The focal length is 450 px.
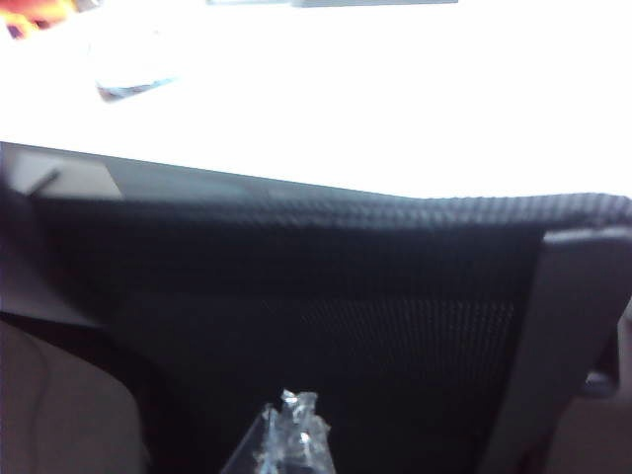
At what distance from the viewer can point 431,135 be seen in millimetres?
561

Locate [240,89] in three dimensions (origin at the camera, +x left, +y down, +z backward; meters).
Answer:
(0.135, -0.243, -0.747)

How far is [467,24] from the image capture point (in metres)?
0.799

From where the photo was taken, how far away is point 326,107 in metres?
0.658

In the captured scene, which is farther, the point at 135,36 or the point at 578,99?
the point at 135,36

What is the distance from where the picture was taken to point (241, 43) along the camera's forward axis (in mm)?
904

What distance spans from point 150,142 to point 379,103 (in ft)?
1.106

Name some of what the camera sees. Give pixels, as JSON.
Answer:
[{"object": "mesh", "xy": [346, 257]}]

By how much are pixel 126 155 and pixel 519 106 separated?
1.761 feet

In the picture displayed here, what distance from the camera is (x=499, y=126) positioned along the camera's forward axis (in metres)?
0.551

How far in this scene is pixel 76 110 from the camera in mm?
789

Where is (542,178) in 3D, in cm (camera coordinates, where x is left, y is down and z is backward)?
(-23.0, -6.0, -47.0)

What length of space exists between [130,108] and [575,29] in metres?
0.736

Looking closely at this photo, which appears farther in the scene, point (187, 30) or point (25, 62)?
point (25, 62)

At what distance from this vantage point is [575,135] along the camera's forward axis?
51.3cm

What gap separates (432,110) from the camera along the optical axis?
0.605 meters

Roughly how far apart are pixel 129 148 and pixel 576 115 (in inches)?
23.44
